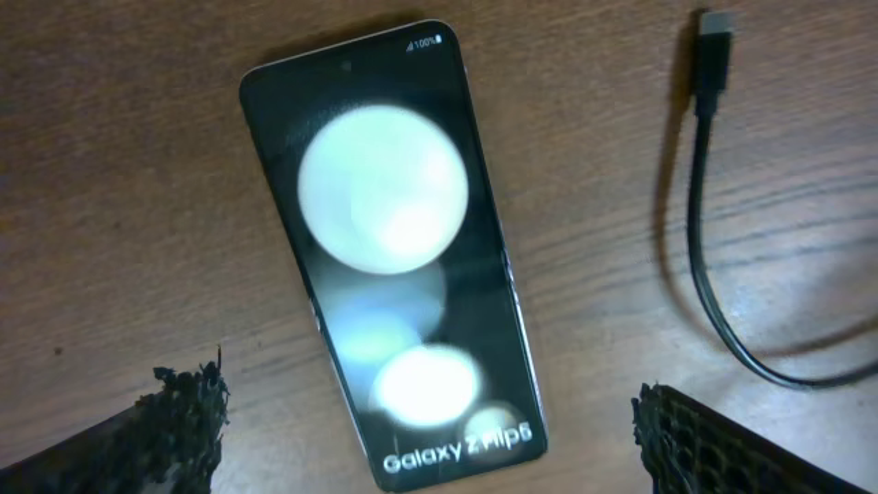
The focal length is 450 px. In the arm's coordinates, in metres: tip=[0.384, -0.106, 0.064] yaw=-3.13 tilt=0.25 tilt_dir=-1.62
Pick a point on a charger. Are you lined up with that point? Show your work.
Charger: pixel (698, 258)
Where the gripper would land: (434, 305)
Gap right in the picture ≈ 0.093 m
Gap up in the picture ≈ 0.018 m
Picture right, in the arm's axes = (cos(yaw), sin(yaw)) = (cos(-3.13), sin(-3.13)) = (-1.000, -0.012)
Picture up, in the arm's axes = (-sin(yaw), cos(yaw)) = (0.012, -1.000)
Move = gap right × picture right + gap up × picture up = 0.093 × (-1.000, -0.012) + 0.018 × (0.012, -1.000) = (-0.093, -0.019) m
Target = tip + move = (0.384, -0.106) + (-0.093, -0.019) = (0.291, -0.125) m
Distance to move = √((-0.093)² + (-0.019)²) = 0.095 m
Lined up (within 0.02 m)? 0.095 ≥ 0.02, so no
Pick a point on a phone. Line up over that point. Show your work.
Phone: pixel (391, 261)
Where the gripper would land: (434, 305)
Gap right in the picture ≈ -0.015 m
Gap up in the picture ≈ 0.016 m
Picture right, in the arm's axes = (cos(yaw), sin(yaw)) = (cos(-3.13), sin(-3.13)) = (-1.000, -0.012)
Picture up, in the arm's axes = (-sin(yaw), cos(yaw)) = (0.012, -1.000)
Move = gap right × picture right + gap up × picture up = -0.015 × (-1.000, -0.012) + 0.016 × (0.012, -1.000) = (0.015, -0.016) m
Target = tip + move = (0.384, -0.106) + (0.015, -0.016) = (0.399, -0.122) m
Distance to move = √(0.015² + (-0.016)²) = 0.022 m
Already lined up (within 0.02 m)? 0.022 ≥ 0.02, so no
